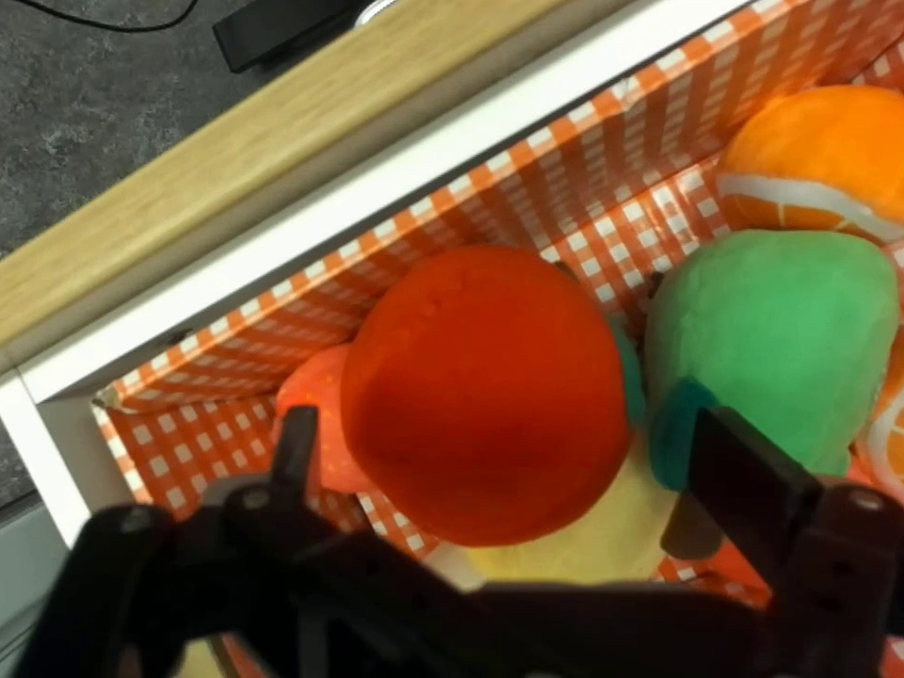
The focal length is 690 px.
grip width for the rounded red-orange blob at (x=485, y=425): 7.2 cm
